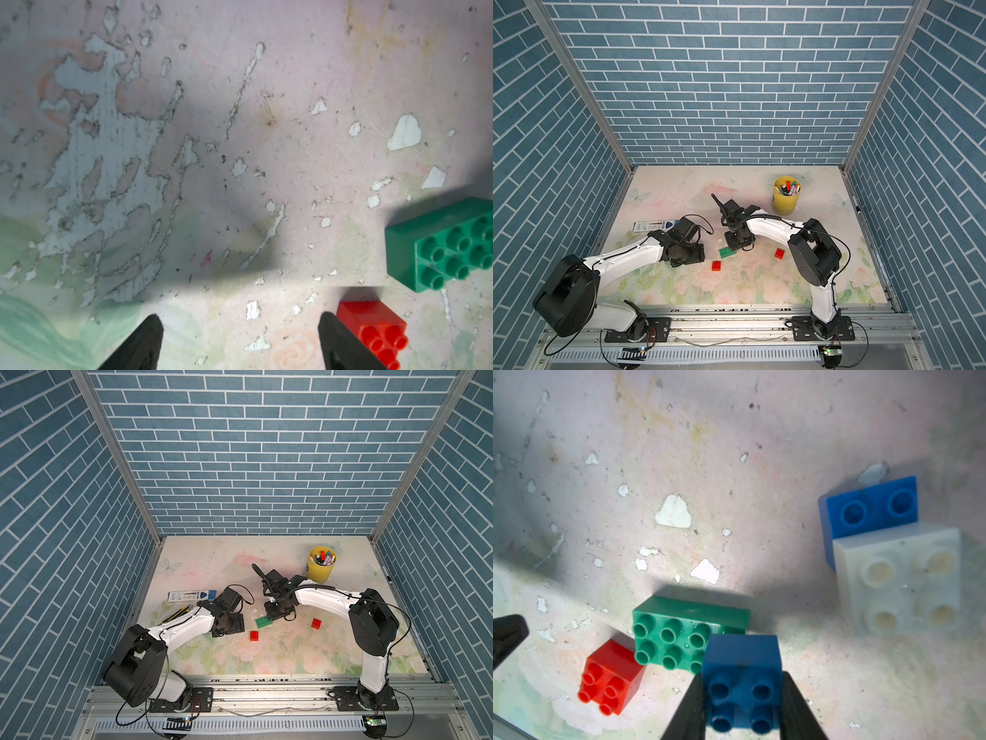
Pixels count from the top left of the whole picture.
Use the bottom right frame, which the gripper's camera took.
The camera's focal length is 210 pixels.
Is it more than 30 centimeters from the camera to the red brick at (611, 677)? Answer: no
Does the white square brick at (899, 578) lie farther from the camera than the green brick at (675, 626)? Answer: no
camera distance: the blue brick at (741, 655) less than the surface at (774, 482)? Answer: yes
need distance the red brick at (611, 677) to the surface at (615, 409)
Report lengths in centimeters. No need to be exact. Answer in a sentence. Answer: Between the red brick at (611, 677) and the surface at (615, 409), the distance is 15 centimeters.
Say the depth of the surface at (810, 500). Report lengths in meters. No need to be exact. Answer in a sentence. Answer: The surface at (810, 500) is at a depth of 0.11 meters.
